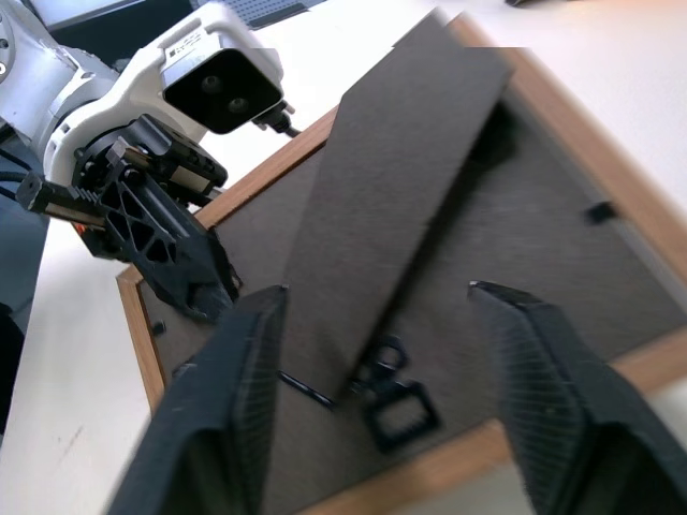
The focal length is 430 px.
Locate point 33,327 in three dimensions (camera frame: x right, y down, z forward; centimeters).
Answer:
(-27.0, 6.3, 37.2)

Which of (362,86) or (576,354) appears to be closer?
(576,354)

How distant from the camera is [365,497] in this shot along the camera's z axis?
0.127 m

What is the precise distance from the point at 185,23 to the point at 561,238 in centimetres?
15.9

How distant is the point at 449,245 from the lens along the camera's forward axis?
0.453 feet

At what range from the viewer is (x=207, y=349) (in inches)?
2.81

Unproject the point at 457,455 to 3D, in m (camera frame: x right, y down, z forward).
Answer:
(0.034, 0.056, 0.119)

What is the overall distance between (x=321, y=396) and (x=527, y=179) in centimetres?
9.8

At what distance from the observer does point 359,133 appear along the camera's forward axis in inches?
6.18

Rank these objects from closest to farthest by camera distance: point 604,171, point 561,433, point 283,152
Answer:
point 561,433
point 604,171
point 283,152

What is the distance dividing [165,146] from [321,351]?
4.11 inches

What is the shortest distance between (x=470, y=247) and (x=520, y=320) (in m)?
0.058

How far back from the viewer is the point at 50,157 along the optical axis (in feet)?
0.596

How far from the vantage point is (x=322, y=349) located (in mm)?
147

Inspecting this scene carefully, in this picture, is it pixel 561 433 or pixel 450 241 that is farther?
pixel 450 241

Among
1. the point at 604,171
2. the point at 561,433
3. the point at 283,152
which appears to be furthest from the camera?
the point at 283,152

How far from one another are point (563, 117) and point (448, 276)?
0.063 meters

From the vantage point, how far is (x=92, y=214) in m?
0.175

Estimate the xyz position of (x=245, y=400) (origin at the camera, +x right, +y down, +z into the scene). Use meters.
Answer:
(-0.014, 0.021, 0.063)

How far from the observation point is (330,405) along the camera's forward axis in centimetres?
14.3

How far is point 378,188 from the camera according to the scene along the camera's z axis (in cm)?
14.7

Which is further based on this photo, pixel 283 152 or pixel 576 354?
pixel 283 152
